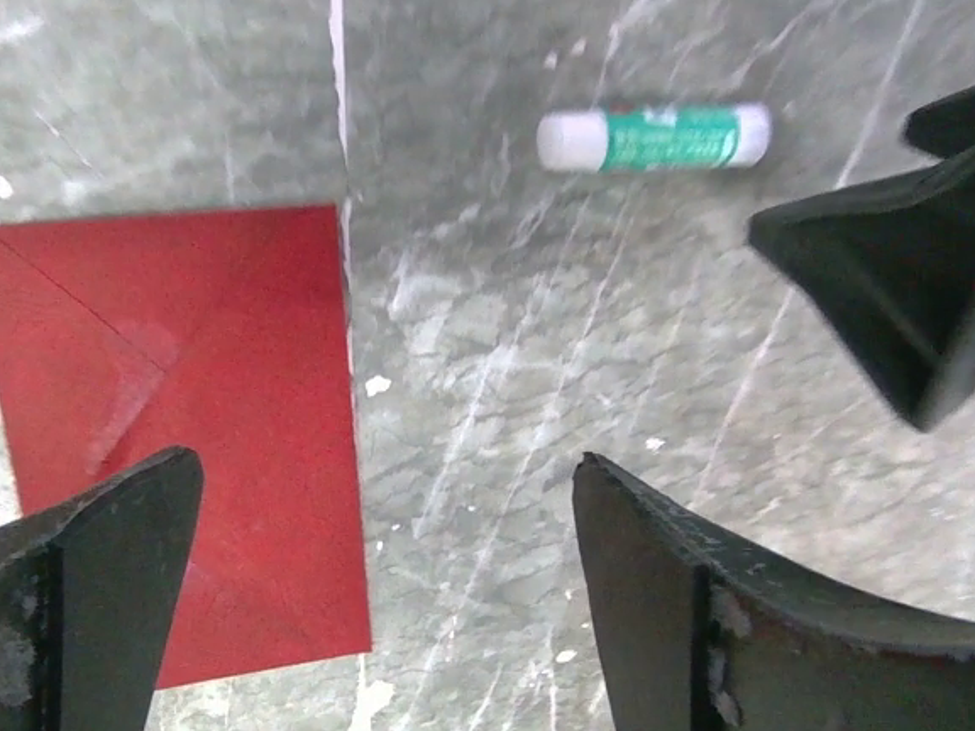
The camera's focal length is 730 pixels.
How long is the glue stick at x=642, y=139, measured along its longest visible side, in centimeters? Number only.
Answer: 7.9
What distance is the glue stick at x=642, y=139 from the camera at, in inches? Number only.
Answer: 9.1
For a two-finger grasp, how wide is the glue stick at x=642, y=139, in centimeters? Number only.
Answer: 2.0
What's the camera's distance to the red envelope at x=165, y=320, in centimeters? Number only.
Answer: 23.0
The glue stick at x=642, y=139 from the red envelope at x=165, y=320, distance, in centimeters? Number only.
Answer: 16.2
